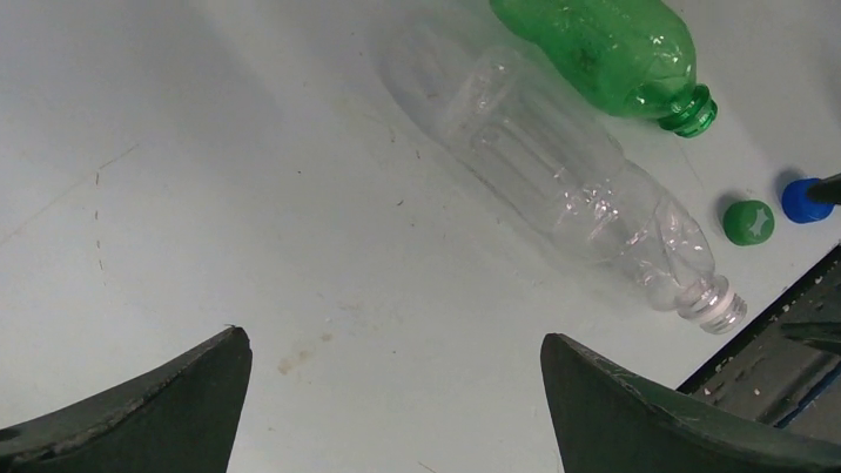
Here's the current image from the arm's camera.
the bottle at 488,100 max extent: 27.6 centimetres.
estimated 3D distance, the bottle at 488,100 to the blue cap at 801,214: 23.0 centimetres.
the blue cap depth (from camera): 33.9 centimetres.
